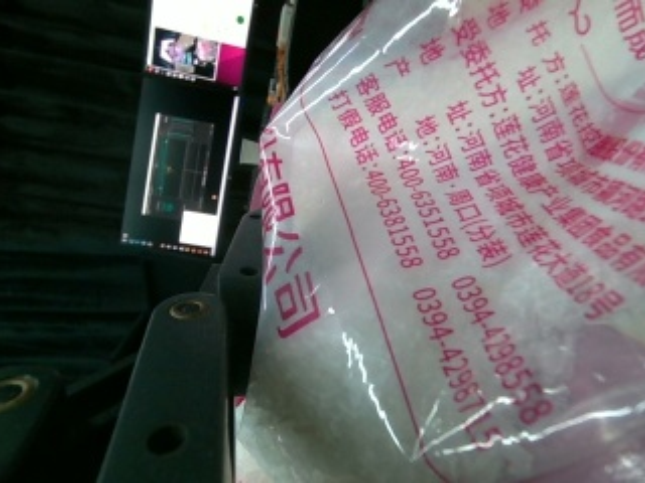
**Question:** Camera distance of the surface at <254, 93>?
**Answer:** 179 centimetres

**Question:** From the camera's point of view, which is nearer: the surface at <190, 139> or the surface at <392, 79>?
**Answer:** The surface at <392, 79>

**Question:** The surface at <527, 180> or the surface at <236, 65>: which one is nearer the camera?
**Answer:** The surface at <527, 180>

**Question:** distance from camera to the surface at <170, 141>?
**Answer:** 174 centimetres

**Question:** How far away from the viewer does the surface at <347, 75> sit?
**Answer:** 12 centimetres

